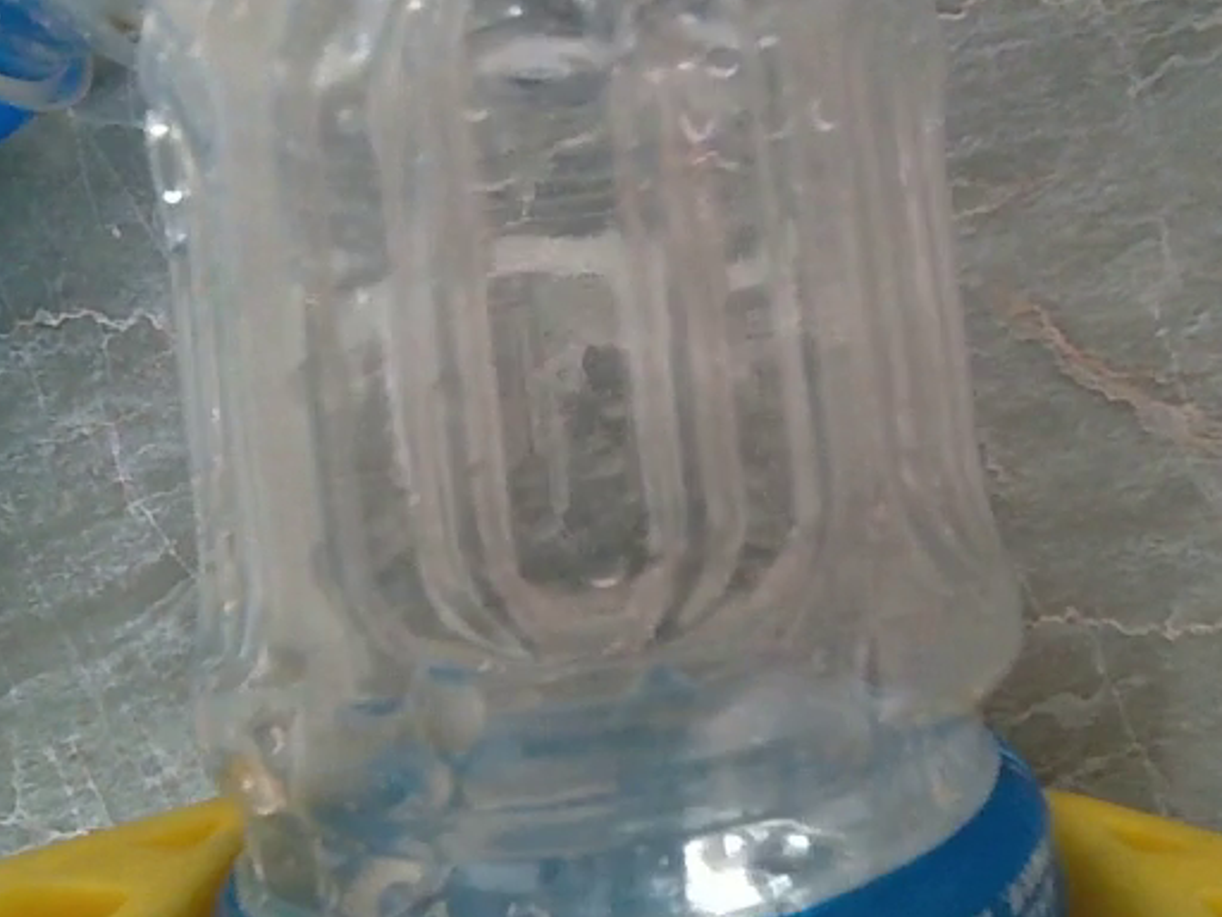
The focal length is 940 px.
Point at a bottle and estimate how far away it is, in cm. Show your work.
Location: (609, 624)
Edge pixels: (200, 524), (978, 460)
Span in pixels = √((978 - 200)² + (524 - 460)²) = 781 px
True span ≈ 9.8 cm
Depth = focal length × true span / span in pixels = 940 × 9.8 / 781 = 11.8 cm
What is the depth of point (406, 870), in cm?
6.4
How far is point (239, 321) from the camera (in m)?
0.118
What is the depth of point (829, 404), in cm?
10.6
